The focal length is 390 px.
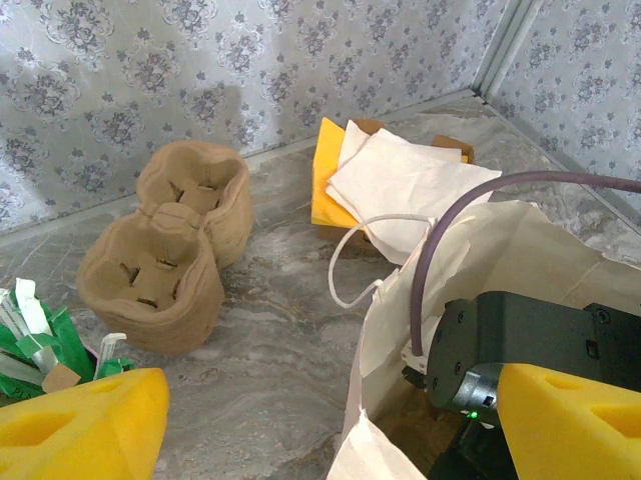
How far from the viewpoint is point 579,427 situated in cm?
6.4

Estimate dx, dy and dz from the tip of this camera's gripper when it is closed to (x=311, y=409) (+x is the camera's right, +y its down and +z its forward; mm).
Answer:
(-16, 148, 332)

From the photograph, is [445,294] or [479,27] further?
[479,27]

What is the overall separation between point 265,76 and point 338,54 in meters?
0.123

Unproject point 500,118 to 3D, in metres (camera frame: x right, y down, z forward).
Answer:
(0.346, -0.242, 0.772)

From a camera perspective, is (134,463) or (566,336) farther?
(566,336)

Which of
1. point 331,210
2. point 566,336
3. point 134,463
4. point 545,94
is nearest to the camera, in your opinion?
point 134,463

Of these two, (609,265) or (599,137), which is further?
(599,137)

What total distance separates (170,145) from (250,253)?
0.563 ft

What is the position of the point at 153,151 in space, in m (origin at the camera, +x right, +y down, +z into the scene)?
(-0.244, -0.127, 0.556)

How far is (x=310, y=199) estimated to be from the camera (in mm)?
598

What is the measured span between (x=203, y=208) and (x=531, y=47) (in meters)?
0.704

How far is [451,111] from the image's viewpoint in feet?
2.542

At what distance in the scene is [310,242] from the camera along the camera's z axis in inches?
21.73

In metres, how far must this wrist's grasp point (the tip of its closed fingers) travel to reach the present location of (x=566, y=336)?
0.128

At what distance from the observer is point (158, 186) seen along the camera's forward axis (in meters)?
0.417

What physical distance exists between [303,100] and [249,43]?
0.143m

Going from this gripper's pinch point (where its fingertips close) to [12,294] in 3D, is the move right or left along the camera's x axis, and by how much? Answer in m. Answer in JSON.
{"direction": "left", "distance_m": 0.203}

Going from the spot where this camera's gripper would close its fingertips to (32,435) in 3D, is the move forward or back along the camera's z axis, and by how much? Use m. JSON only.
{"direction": "back", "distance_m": 0.022}

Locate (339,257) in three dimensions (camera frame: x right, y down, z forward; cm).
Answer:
(1.9, 2.3, 54.2)

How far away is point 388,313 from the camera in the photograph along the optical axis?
0.242m

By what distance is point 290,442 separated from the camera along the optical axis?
15.89 inches

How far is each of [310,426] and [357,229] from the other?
0.724 ft

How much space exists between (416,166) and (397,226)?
132mm

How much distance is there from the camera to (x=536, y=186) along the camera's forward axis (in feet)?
2.192

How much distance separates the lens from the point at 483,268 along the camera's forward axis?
305mm

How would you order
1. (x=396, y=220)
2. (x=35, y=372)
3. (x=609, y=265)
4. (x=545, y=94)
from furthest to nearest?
1. (x=545, y=94)
2. (x=396, y=220)
3. (x=35, y=372)
4. (x=609, y=265)
